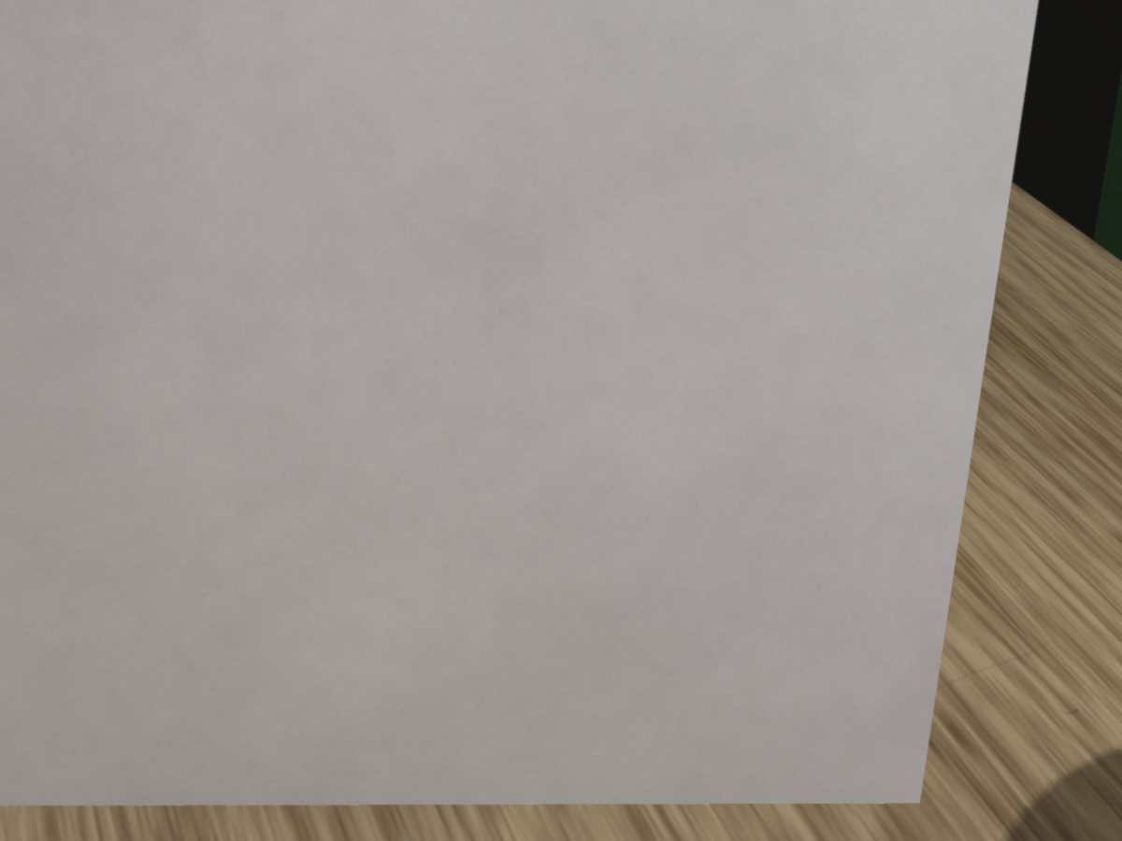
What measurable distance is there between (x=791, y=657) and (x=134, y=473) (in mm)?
140

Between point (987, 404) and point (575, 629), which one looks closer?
point (575, 629)

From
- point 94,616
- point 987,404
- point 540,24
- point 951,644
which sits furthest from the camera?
point 987,404

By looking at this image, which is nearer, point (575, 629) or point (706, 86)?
point (706, 86)

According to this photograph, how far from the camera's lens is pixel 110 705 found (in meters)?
0.45

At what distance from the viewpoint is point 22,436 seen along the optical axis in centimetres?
42.0

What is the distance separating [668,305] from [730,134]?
0.04 metres

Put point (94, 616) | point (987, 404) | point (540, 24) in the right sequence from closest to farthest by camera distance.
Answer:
point (540, 24) → point (94, 616) → point (987, 404)

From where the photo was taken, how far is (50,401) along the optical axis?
41.7 cm

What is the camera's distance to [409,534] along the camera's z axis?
43.6cm

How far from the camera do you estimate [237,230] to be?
405mm

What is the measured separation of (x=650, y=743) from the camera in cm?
46.3

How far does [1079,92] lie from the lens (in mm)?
2140

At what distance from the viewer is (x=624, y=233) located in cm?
41.0

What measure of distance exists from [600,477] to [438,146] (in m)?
0.08

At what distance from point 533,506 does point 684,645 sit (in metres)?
0.05

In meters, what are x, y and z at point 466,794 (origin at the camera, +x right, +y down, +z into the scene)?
(-0.020, 0.080, 0.465)

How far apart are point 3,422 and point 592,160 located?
0.405 feet

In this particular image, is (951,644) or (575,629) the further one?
(951,644)

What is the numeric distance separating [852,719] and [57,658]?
166mm

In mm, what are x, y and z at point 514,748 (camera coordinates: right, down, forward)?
(-10, 69, 461)

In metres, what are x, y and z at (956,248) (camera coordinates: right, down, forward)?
(0.075, -0.033, 0.416)

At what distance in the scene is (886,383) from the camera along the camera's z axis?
1.404 ft
